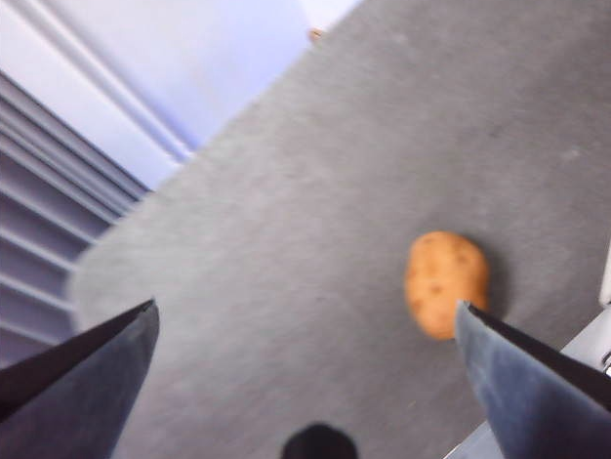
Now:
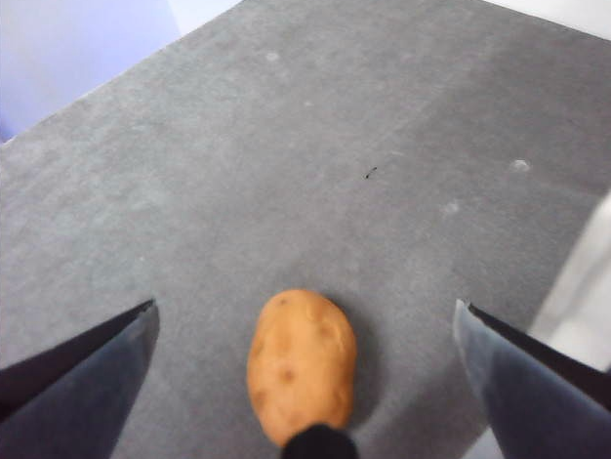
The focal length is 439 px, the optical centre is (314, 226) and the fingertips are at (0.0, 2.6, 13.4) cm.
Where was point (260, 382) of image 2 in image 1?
[416, 295]
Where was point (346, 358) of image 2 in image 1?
[480, 277]
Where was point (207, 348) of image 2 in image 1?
[372, 278]
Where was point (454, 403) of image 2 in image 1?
[572, 309]
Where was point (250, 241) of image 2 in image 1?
[396, 199]
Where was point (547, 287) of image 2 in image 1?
out of view
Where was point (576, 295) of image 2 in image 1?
out of view
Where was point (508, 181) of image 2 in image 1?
out of view
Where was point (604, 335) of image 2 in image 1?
out of view
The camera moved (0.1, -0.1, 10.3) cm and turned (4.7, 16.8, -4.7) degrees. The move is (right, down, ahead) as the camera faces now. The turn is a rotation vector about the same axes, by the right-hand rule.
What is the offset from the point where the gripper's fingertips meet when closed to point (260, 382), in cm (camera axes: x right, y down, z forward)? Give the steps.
Same point in image 1: (416, 295)
Lens distortion: small
Corrected for the turn = (416, 295) rotated by (-4.7, -16.8, 4.7) degrees = (279, 334)
Parallax in y = 334 − 382 = -48 px
Pixels from centre = 334 − 226 = 108 px
Depth = (focal length × move down − pixels from centre × move ahead) / parallax = (439 × (-0.1) − 108 × 10.3) / (-48) = (-43.9 − 1112.4) / (-48) = -1156.3 / (-48) = 24.1 cm
Right of the camera = (x − centre x) × depth / focal length = (260 − 314) × 24.1 / 439 = -3.0 cm
Down from the camera = (y − centre y) × depth / focal length = (382 − 226) × 24.1 / 439 = 8.6 cm
Offset = (right, down, depth) − fingertips = (-3.0, 8.6, 24.1) − (0.0, 2.6, 13.4) = (-3.0, 6.0, 10.7) cm
If I closed now, would that point be between the fingertips? no
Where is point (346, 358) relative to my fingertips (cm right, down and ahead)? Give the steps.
Same point in image 1: (480, 277)
Lens distortion: small
Corrected for the turn = (480, 277) rotated by (-4.7, -16.8, 4.7) degrees = (339, 318)
Parallax in y = 318 − 358 = -40 px
Pixels from centre = 318 − 226 = 92 px
Depth = (focal length × move down − pixels from centre × move ahead) / parallax = (439 × (-0.1) − 92 × 10.3) / (-40) = (-43.9 − 947.6) / (-40) = -991.5 / (-40) = 24.8 cm
Right of the camera = (x − centre x) × depth / focal length = (346 − 314) × 24.8 / 439 = 1.8 cm
Down from the camera = (y − centre y) × depth / focal length = (358 − 226) × 24.8 / 439 = 7.5 cm
Offset = (right, down, depth) − fingertips = (1.8, 7.5, 24.8) − (0.0, 2.6, 13.4) = (1.8, 4.9, 11.4) cm
If I closed now, would that point be between the fingertips? no
